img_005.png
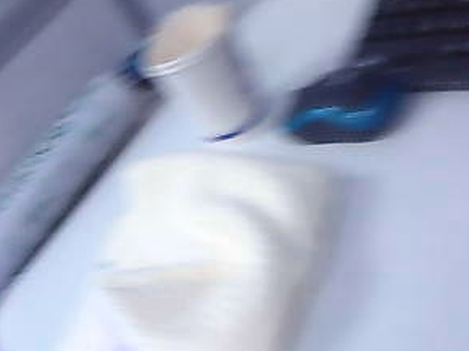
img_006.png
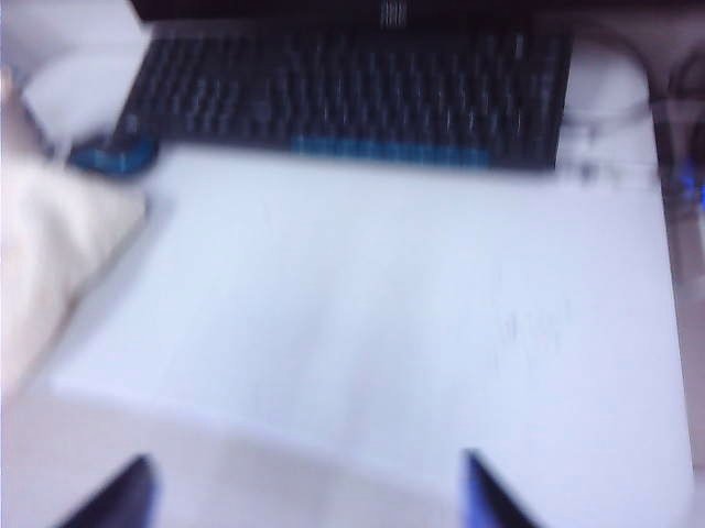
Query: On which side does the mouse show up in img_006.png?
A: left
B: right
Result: A
